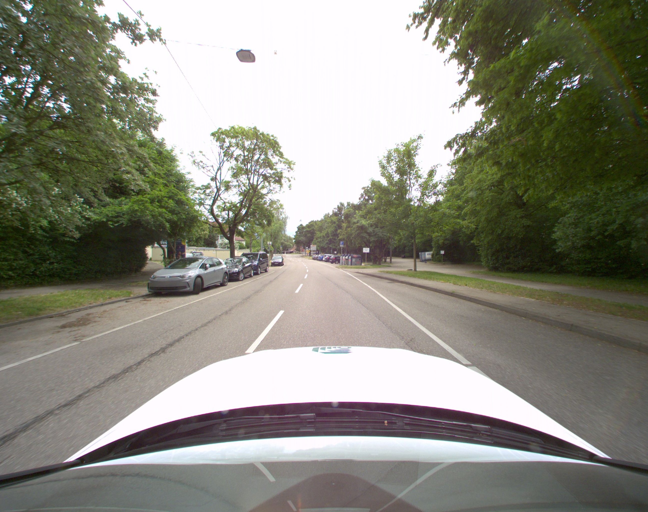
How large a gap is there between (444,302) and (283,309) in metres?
5.02

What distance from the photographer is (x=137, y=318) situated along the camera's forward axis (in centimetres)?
611

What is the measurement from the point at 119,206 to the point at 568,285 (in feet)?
76.1

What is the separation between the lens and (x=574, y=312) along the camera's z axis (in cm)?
564

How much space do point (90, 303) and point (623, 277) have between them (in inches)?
934

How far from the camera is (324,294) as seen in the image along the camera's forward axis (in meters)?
9.49

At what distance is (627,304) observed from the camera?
695 cm

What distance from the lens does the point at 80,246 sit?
11976 millimetres

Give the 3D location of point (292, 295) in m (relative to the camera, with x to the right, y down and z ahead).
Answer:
(-1.37, 1.55, 9.30)

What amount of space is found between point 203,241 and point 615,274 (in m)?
60.7

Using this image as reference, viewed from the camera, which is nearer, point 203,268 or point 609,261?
point 203,268

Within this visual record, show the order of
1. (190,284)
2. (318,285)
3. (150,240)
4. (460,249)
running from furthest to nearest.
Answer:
(460,249) → (150,240) → (318,285) → (190,284)

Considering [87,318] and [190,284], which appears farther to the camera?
[190,284]

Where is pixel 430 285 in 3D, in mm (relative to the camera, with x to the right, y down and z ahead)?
(4530, 1342, 10800)

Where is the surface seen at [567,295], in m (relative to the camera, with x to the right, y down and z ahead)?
(8.34, 1.41, 8.46)

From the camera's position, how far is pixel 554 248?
16434mm

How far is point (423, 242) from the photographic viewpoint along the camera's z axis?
5171 centimetres

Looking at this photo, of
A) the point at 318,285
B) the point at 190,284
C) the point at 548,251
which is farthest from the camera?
the point at 548,251

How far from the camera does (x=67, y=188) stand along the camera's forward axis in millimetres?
6983

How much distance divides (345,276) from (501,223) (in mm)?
11416

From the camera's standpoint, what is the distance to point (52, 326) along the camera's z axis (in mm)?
5557

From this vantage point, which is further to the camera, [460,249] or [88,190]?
[460,249]

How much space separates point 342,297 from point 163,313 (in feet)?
18.2
